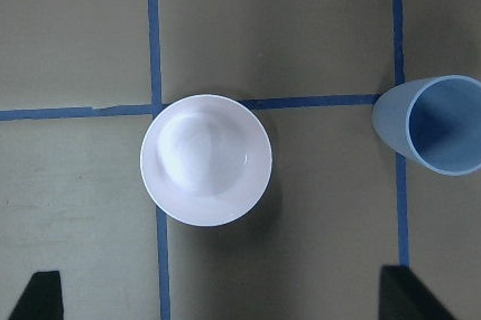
From fingertips to the pink bowl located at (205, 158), what's the distance, in centimetres? A rough figure will do.
Answer: 35 cm from the fingertips.
